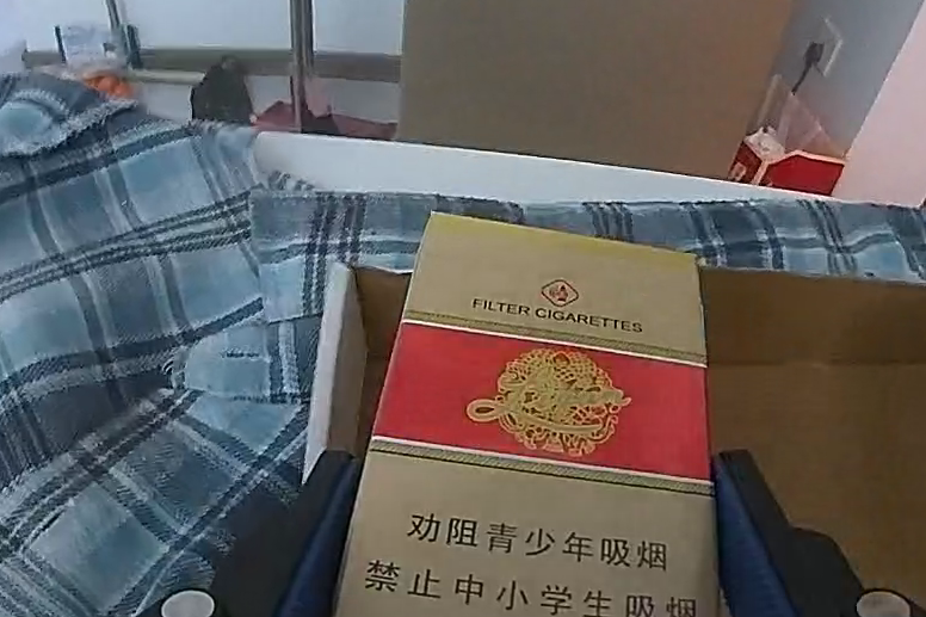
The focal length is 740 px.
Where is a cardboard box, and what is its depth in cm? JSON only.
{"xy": [534, 523], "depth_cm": 10.1}
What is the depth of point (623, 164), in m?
1.11
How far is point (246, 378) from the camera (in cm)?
19.6
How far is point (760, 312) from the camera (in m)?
0.21
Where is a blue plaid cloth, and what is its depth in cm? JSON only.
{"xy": [62, 351], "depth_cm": 16.7}
